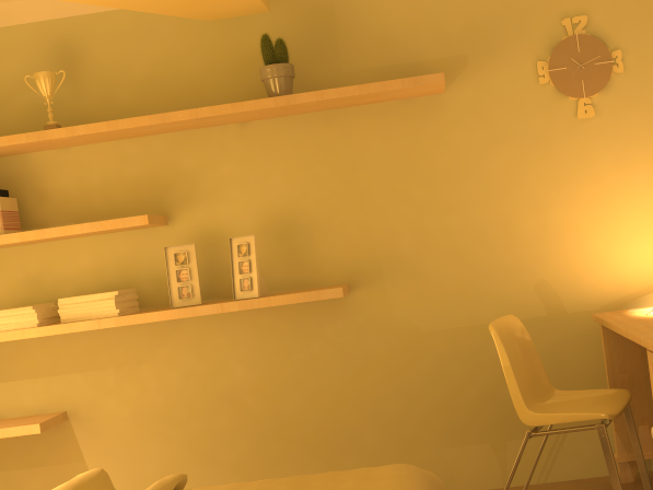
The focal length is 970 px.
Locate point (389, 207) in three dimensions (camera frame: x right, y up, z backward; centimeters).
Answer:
(28, 16, -422)

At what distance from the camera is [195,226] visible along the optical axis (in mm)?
4313

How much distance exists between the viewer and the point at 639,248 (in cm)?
410

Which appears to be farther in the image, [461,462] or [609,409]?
[461,462]

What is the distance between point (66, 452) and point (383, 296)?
5.21 ft

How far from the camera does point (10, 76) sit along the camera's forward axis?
14.4 feet

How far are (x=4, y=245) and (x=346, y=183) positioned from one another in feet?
4.86

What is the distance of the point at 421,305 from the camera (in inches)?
166

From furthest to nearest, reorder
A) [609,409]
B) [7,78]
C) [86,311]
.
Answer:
[7,78] → [86,311] → [609,409]

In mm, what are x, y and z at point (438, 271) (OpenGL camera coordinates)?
(486, -117, -4197)

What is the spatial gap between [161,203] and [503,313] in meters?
1.58

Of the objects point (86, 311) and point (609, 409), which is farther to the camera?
point (86, 311)

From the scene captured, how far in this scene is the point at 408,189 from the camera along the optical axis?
4208mm

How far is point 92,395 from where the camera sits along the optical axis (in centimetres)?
437

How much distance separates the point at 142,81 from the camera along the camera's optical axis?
4333 millimetres

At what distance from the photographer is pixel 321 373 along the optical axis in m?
4.26

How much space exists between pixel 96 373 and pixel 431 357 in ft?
4.90

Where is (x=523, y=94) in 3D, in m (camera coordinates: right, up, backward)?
(0.85, 0.64, -4.15)

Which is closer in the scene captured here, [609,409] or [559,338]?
[609,409]

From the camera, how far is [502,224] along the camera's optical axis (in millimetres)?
4164

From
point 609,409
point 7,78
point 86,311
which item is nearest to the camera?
point 609,409

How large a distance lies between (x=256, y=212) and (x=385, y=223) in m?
0.57

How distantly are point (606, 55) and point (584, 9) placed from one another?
22cm
